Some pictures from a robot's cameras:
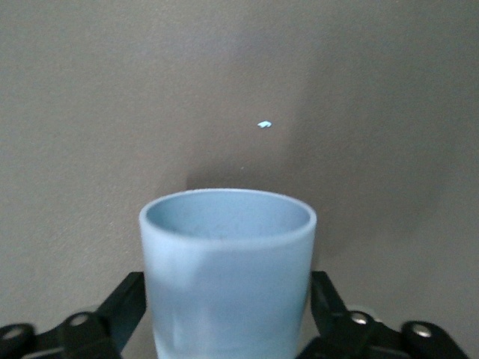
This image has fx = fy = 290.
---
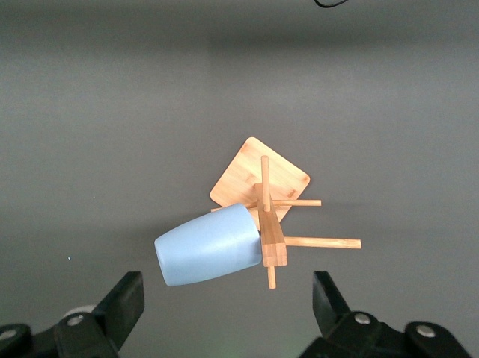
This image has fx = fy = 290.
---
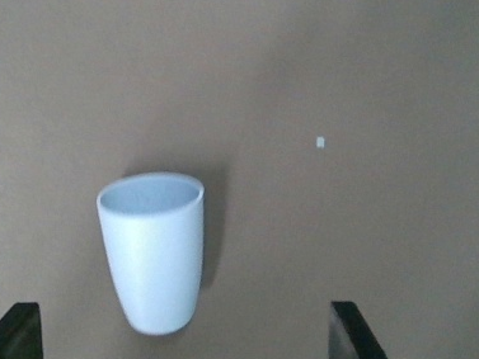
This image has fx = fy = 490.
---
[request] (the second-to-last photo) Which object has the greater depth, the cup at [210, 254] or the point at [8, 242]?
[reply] the point at [8, 242]
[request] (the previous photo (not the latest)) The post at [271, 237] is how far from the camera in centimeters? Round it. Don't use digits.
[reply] thirty-two centimetres
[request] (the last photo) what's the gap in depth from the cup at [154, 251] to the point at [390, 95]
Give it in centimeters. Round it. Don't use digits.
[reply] six centimetres
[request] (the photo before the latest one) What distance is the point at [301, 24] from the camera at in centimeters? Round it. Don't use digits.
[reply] fifty-eight centimetres
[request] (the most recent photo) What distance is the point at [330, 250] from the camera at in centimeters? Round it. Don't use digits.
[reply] forty-four centimetres
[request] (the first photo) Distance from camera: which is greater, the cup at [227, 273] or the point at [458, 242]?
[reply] the point at [458, 242]
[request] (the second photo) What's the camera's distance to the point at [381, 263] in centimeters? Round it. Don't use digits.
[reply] sixty-five centimetres
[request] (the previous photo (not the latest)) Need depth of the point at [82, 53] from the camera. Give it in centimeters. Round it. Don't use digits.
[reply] sixty centimetres
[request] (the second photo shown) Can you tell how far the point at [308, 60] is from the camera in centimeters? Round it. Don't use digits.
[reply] fifty-nine centimetres
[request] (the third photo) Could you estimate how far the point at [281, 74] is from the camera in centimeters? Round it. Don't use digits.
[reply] thirty-nine centimetres
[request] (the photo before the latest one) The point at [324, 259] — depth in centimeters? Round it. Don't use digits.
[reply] sixty-five centimetres
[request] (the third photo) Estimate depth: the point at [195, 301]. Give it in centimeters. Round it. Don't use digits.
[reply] forty-two centimetres
